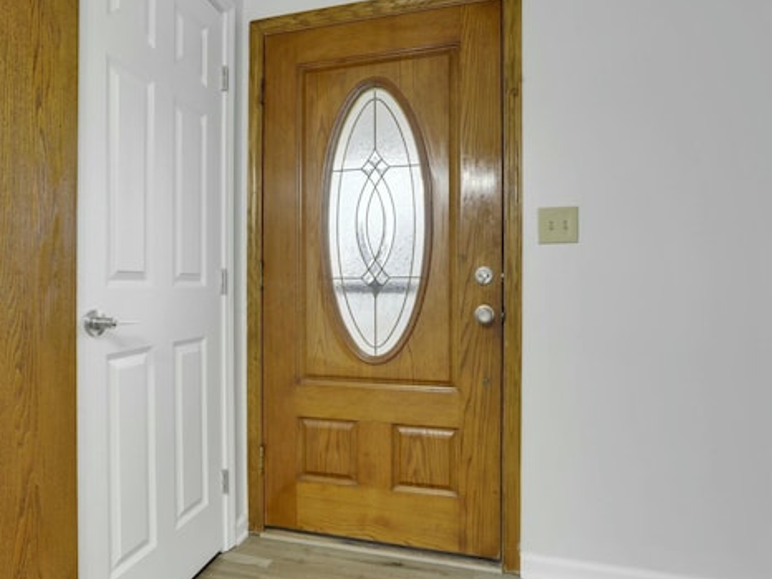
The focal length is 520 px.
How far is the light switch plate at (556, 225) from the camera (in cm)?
170.9
